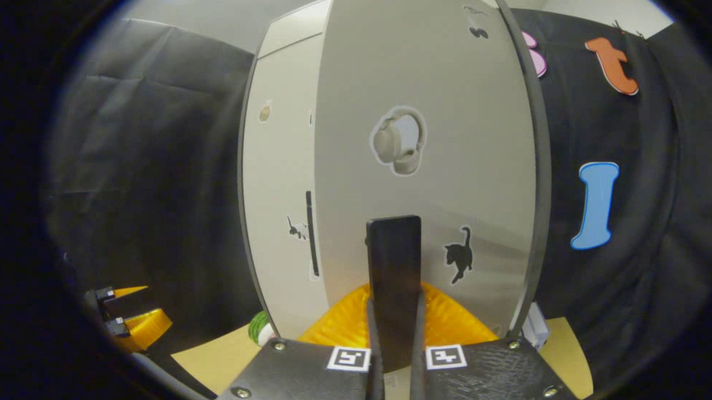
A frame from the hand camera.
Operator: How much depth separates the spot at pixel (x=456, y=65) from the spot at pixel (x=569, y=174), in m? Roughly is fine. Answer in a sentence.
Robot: The spot at pixel (x=569, y=174) is 0.28 m farther back.
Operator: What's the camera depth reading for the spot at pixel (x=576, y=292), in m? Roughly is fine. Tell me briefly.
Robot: Depth: 0.44 m.
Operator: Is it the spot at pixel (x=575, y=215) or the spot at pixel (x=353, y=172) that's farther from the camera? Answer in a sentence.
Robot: I'd go with the spot at pixel (x=575, y=215).
